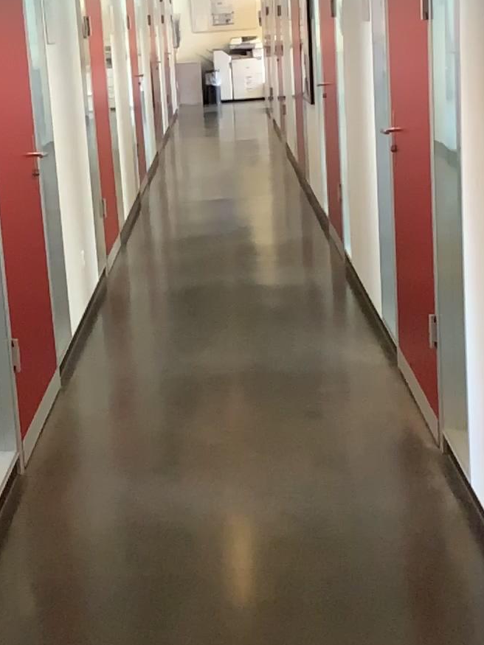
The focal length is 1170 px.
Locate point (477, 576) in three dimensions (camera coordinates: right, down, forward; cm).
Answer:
(65, 69, 332)

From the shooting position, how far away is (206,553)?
11.6 ft

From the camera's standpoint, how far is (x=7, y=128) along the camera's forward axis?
4.32 metres

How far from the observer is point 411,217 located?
167 inches

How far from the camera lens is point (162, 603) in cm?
325

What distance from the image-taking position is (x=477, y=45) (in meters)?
3.02

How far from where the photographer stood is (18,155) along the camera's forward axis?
4.47 metres

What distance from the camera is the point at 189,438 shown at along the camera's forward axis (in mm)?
4539

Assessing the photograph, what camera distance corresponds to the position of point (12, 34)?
14.5 feet

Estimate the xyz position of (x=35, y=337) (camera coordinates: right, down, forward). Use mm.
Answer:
(-848, 65, 4779)

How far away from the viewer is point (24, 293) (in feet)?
15.2
